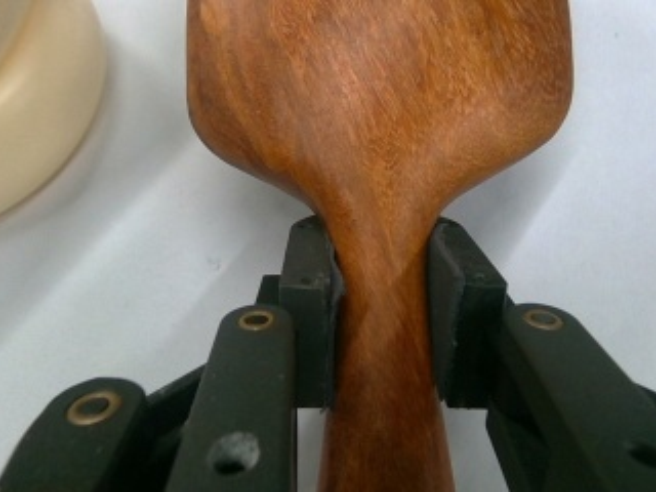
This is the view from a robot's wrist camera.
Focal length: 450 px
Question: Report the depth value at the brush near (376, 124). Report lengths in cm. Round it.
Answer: 8

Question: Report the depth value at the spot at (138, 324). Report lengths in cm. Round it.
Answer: 12

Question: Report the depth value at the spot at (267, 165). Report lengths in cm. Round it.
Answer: 8

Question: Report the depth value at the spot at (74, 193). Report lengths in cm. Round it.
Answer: 13

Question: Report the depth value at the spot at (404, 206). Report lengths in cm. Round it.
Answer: 8

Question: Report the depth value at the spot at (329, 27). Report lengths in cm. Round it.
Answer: 8

